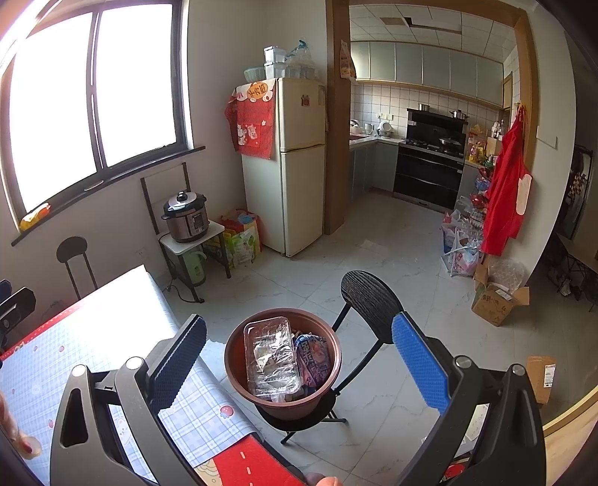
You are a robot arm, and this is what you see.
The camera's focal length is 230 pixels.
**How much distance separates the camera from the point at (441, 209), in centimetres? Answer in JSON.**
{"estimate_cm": 264.6}

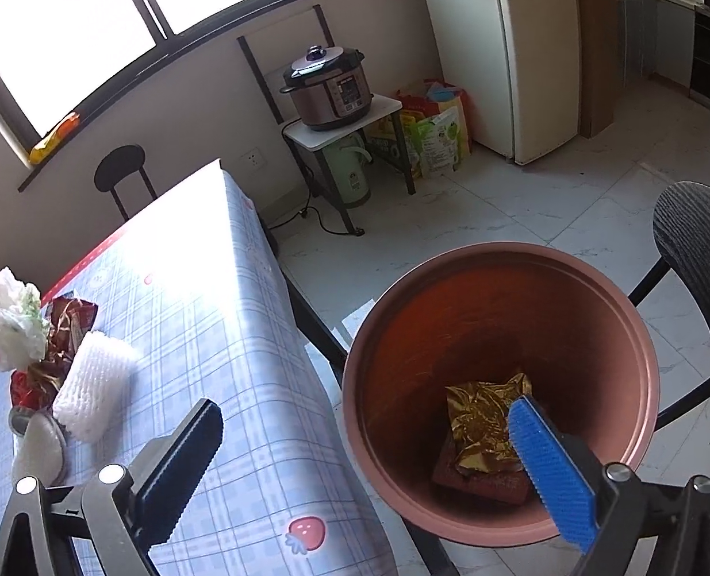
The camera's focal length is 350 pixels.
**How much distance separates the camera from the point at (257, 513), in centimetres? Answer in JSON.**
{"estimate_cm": 20.1}

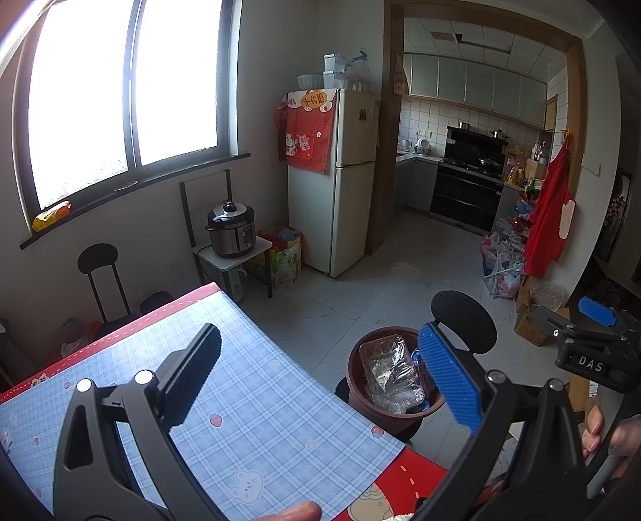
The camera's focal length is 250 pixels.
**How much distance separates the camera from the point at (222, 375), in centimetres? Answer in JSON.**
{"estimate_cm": 43.9}

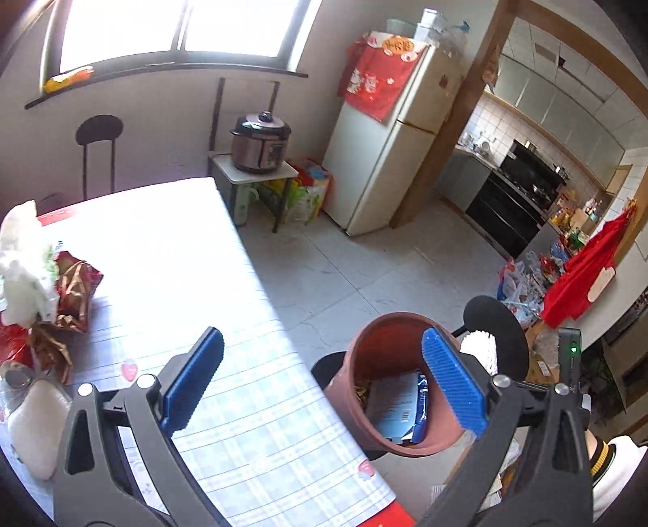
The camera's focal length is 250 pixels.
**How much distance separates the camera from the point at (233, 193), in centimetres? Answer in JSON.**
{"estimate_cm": 112.1}

